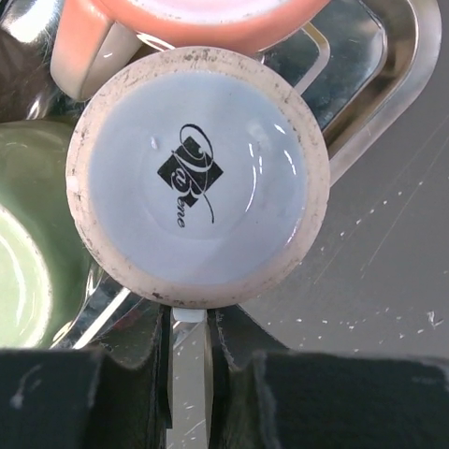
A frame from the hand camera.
[request] Is the white mug @ (197, 179) small enough across to fit a 0.04 m opening?
(A) No (B) Yes
[reply] A
[request] depth of the pink mug @ (194, 19)
(A) 0.160 m (B) 0.089 m (C) 0.288 m
[reply] B
